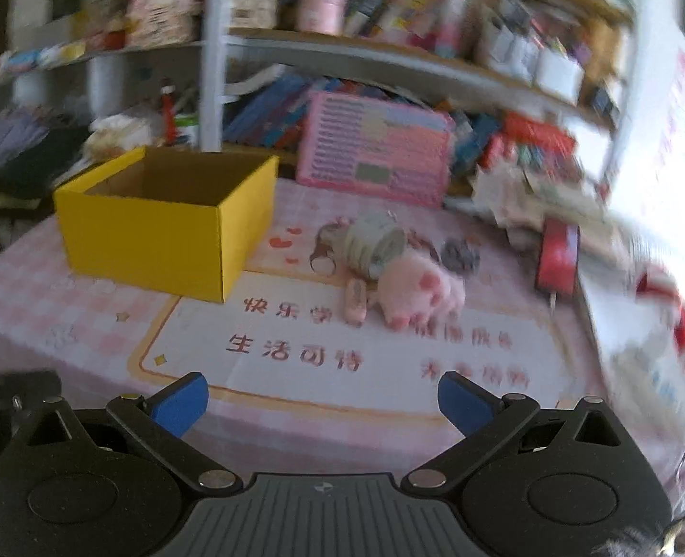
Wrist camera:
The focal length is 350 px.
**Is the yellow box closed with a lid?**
No, its top is open.

**From where this photo was taken, how far away is the small grey toy at pixel (460, 254)?**
about 50.0 cm

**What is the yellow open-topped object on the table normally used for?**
It is a box, used for holding or storing things.

**How far is the pink plush pig at pixel (422, 290) away from the small grey toy at pixel (460, 254)?**
about 16.1 cm

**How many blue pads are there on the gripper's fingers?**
Two

**is the spot at (70, 209) nearer to camera compared to the spot at (446, 98)**
yes

